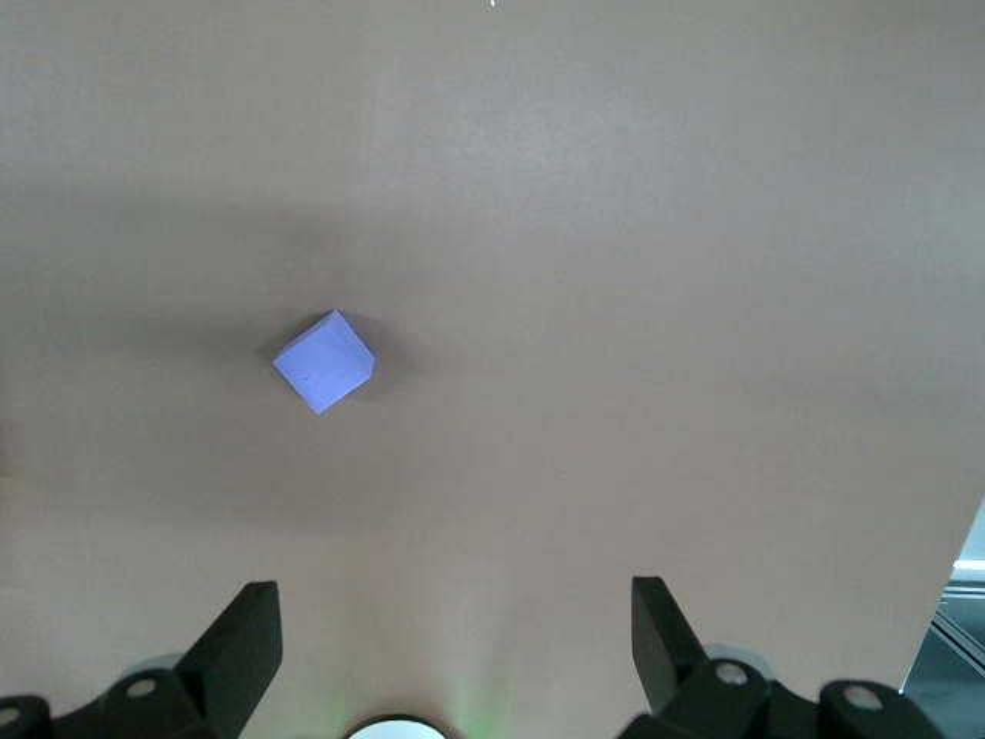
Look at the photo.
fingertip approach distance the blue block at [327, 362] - 0.357 meters
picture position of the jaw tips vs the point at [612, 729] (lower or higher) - Higher
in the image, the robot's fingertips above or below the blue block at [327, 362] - Below
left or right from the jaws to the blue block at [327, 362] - Left
